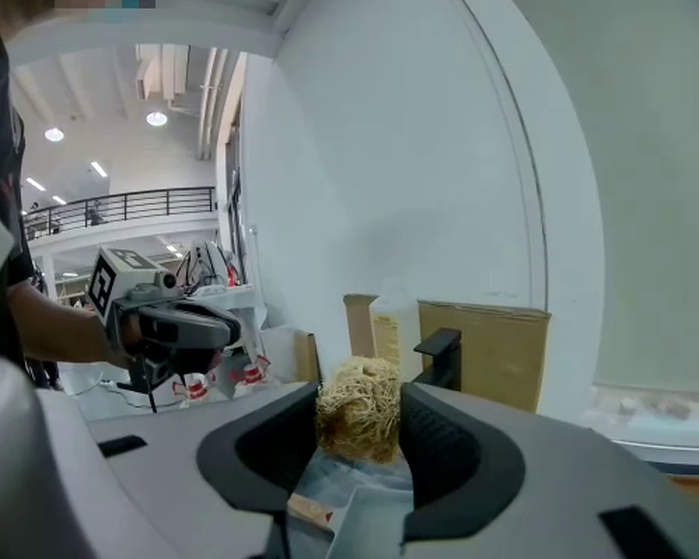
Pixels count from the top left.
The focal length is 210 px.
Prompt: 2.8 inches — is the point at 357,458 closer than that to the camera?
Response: nope

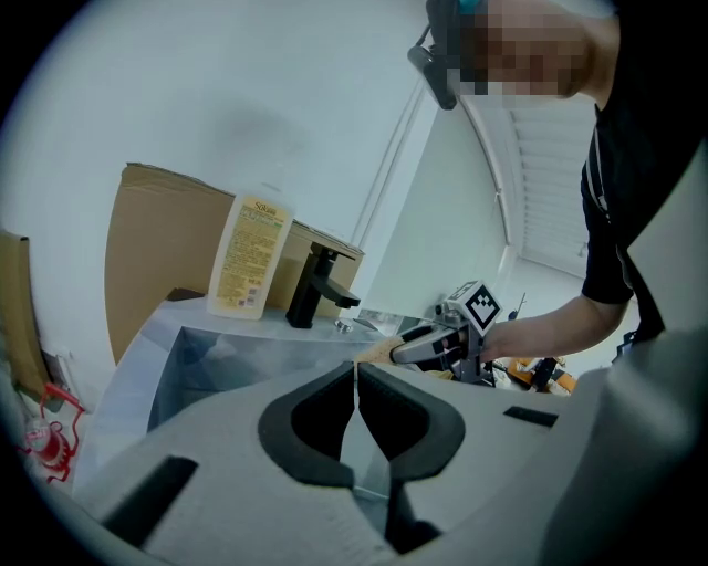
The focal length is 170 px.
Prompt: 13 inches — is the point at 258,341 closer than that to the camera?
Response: yep

